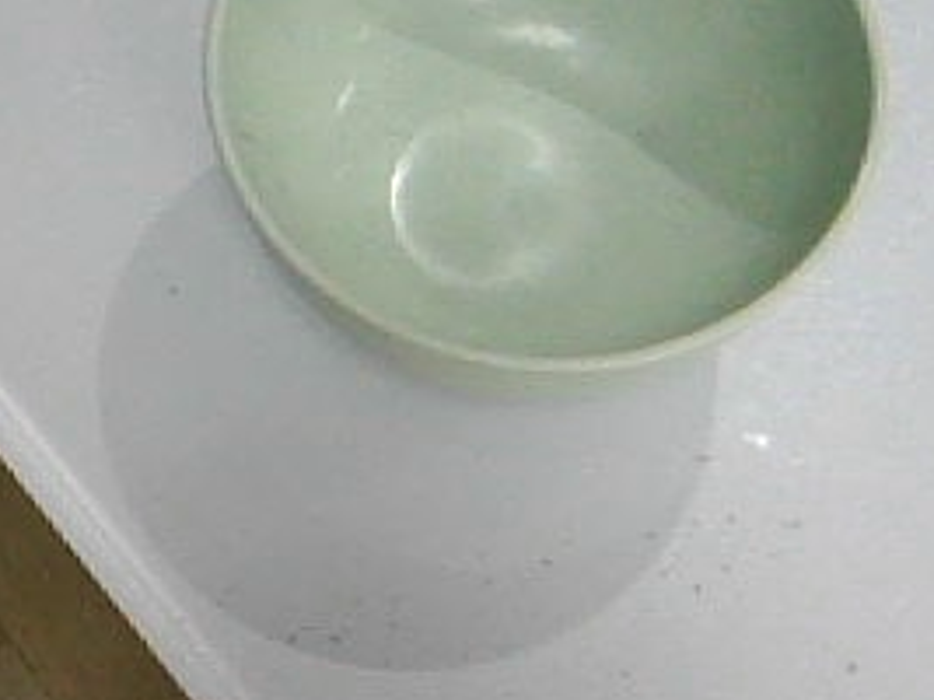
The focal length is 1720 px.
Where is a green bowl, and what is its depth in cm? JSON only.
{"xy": [547, 85], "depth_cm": 39.2}
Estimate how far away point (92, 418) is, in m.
0.383
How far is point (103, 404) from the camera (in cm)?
38.4
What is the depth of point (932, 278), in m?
0.398
